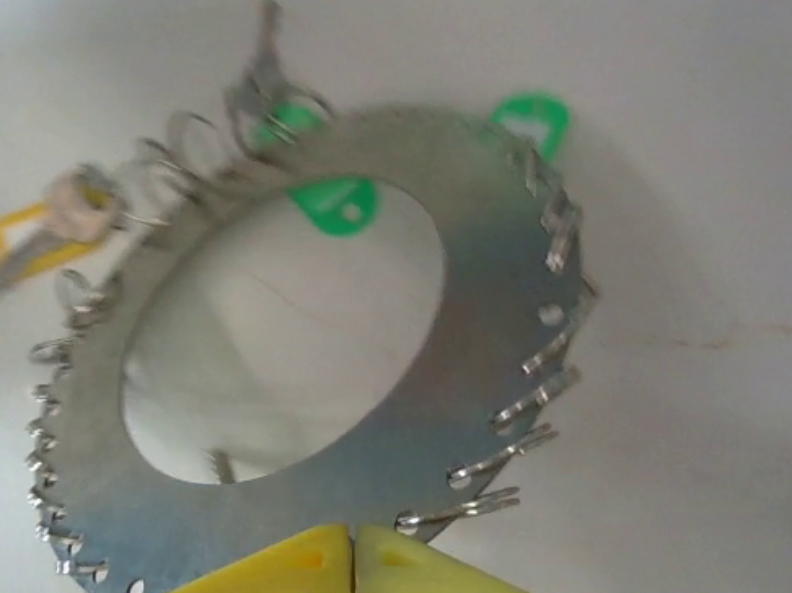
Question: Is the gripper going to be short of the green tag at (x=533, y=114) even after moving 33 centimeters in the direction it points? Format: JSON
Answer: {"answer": false}

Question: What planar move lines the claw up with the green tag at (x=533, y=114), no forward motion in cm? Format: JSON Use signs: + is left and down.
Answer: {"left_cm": -5.4, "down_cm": -4.4}

